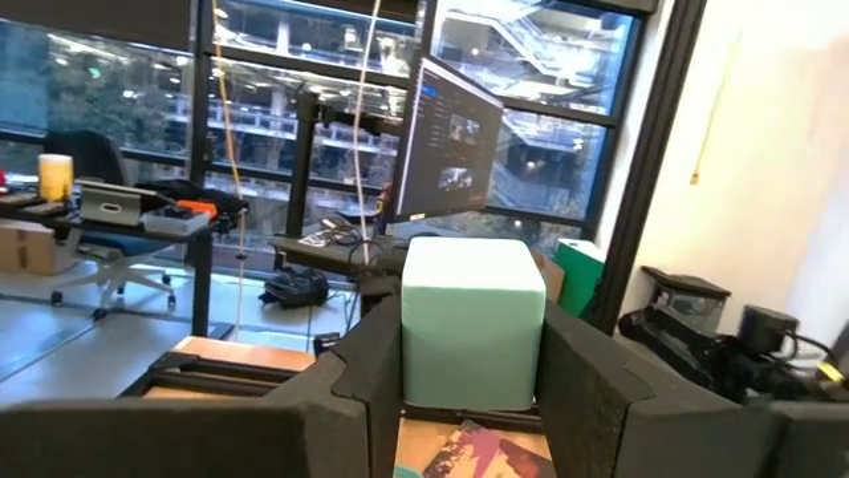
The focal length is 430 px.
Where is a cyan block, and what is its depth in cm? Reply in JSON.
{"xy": [472, 286], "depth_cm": 8.8}
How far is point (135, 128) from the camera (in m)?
3.241
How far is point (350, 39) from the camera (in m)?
3.232
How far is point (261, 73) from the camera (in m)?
3.246
